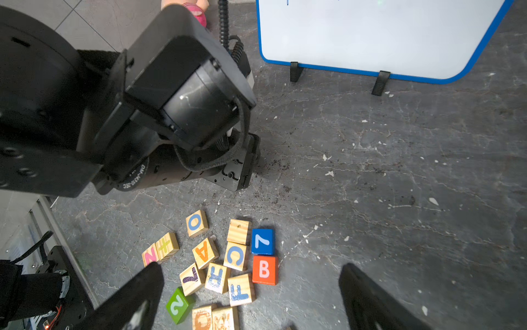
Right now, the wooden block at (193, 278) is twenty-one centimetres from the gripper tips.
